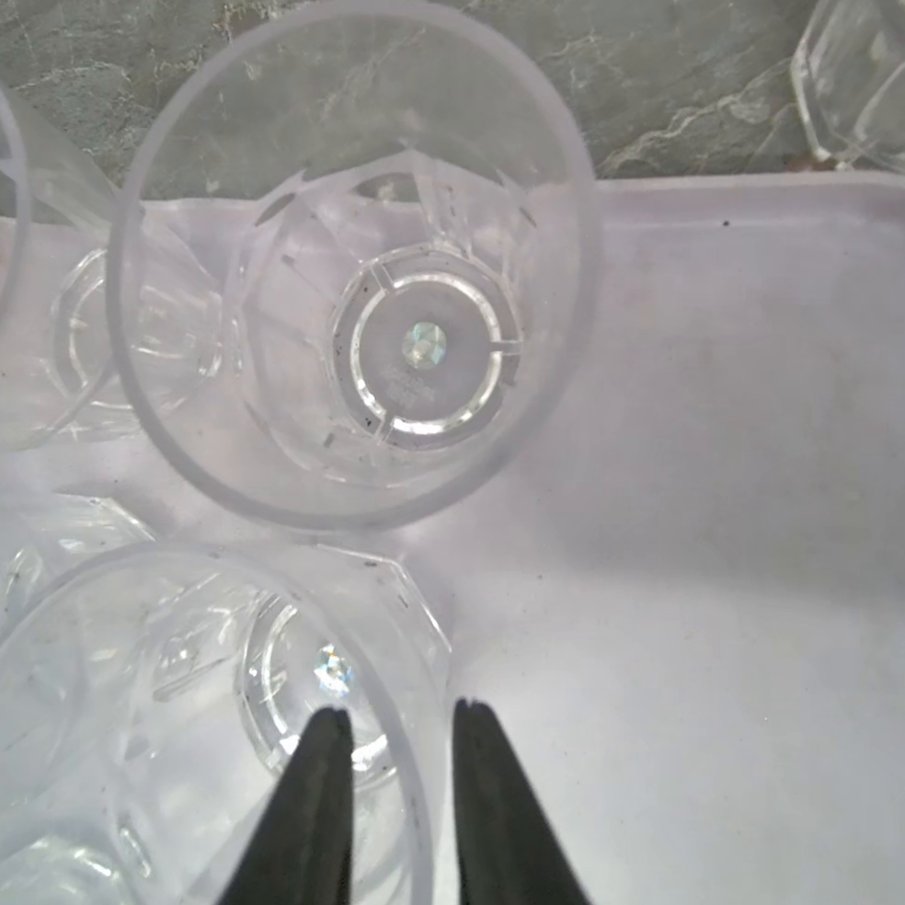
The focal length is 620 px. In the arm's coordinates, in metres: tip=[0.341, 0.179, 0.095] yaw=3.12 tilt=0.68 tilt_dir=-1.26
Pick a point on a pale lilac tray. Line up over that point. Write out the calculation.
Pale lilac tray: at (779, 504)
Spot straight below the gripper: (467, 624)
Offset right in the picture ~ 0.081 m
Offset up in the picture ~ 0.031 m
Picture right, in the arm's axes = (cos(yaw), sin(yaw)) = (cos(3.12), sin(3.12)) = (-1.000, 0.022)
Picture up, in the arm's axes = (-sin(yaw), cos(yaw)) = (-0.022, -1.000)
Move = offset right * picture right + offset up * picture up = 0.081 * (-1.000, 0.022) + 0.031 * (-0.022, -1.000) = (-0.082, -0.029) m
New position = tip + move = (0.341, 0.179) + (-0.082, -0.029) = (0.259, 0.150) m
Distance to move = sqrt((-0.082)**2 + (-0.029)**2) = 0.087 m
Lined up before moving (within 0.02 m)? 0.087 >= 0.02, so no
